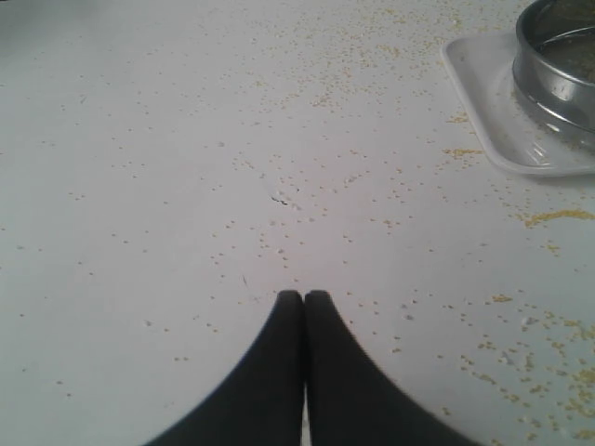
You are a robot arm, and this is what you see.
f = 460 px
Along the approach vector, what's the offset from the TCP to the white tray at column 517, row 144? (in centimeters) about 23.1 centimetres
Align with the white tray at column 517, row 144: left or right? right
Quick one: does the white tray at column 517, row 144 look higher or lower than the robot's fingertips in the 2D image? higher
